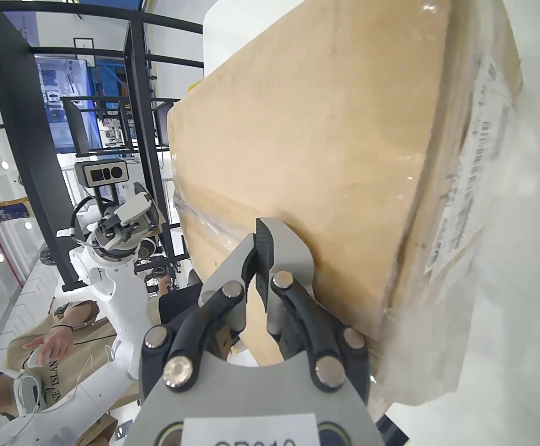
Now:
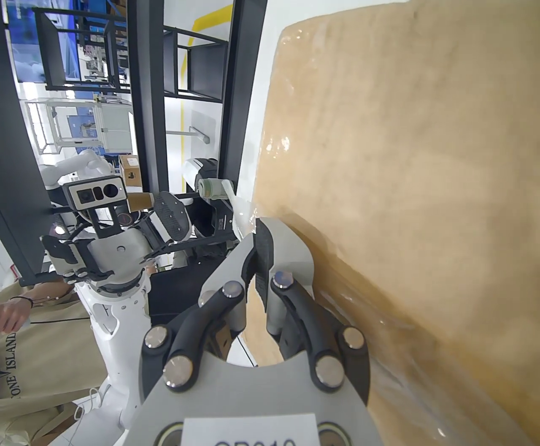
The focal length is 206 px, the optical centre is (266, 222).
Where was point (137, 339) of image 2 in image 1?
[143, 304]
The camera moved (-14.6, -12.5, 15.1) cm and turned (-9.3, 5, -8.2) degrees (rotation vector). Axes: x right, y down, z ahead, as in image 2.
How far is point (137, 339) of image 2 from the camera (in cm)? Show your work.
In image 1: (143, 304)
Lens distortion: small
With the camera's turn undone = (143, 304) rotated by (9.3, -5, 8.2) degrees = (115, 252)
Disparity in y = 252 - 339 = -87 px
Pixels from centre = 252 - 222 = 30 px
Depth = (focal length * move down - pixels from centre * move ahead) / disparity = (206 * (-12.5) - 30 * 15.1) / (-87) = (-2575 - 453) / (-87) = -3028 / (-87) = 34.8 cm
